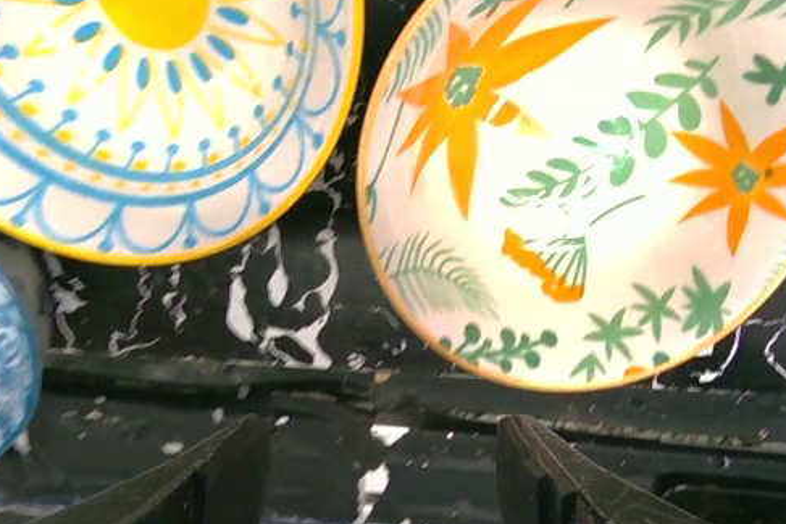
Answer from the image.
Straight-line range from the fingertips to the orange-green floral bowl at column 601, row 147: 11.6 centimetres.
